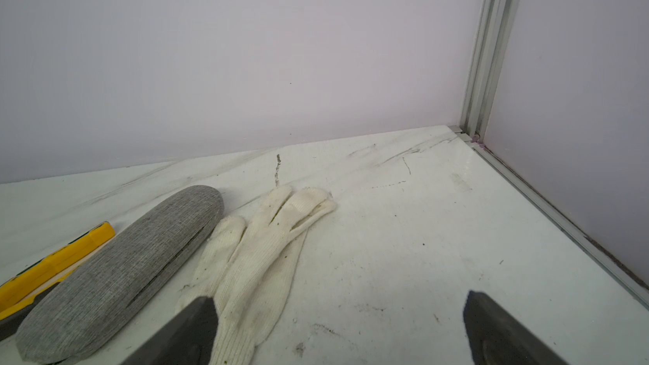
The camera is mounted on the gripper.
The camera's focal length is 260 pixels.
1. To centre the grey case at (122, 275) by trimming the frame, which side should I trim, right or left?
right
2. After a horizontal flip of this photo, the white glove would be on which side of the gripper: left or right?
right
